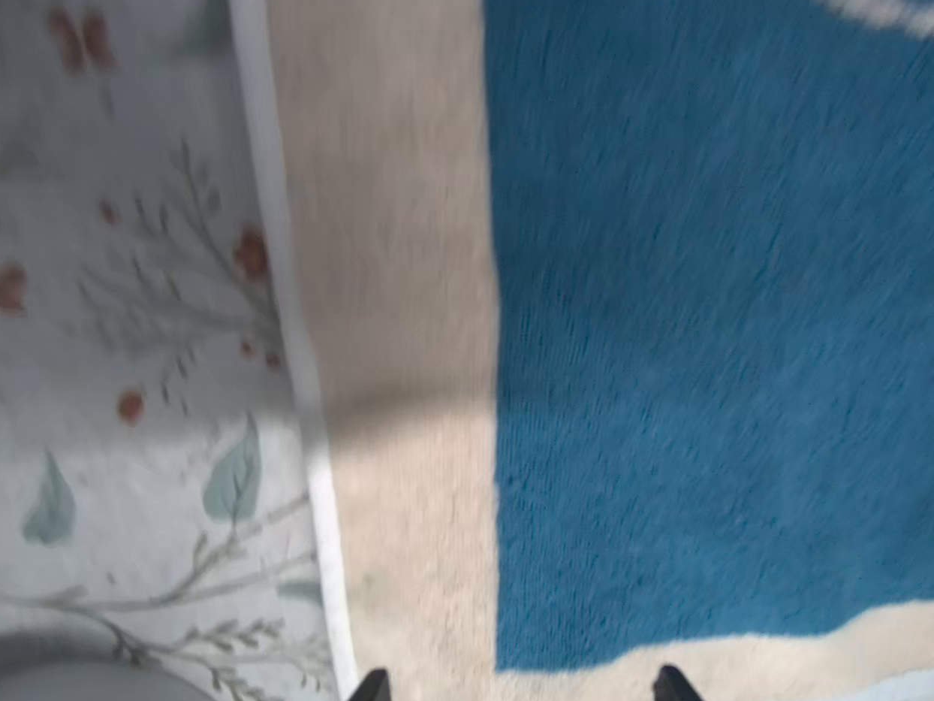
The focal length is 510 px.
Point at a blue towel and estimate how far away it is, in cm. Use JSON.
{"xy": [847, 241], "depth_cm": 13.6}
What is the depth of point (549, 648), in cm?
17.8
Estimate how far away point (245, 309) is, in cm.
12.8
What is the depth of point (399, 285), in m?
0.13
